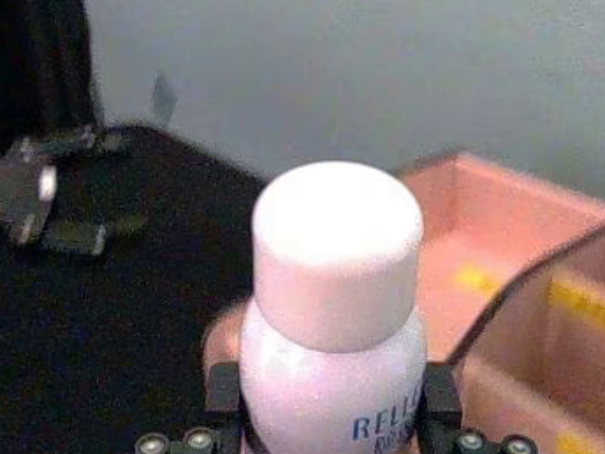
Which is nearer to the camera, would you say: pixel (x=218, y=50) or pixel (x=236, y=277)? pixel (x=236, y=277)
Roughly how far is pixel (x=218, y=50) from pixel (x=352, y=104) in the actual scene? about 0.213 m
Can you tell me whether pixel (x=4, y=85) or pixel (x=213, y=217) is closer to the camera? pixel (x=213, y=217)
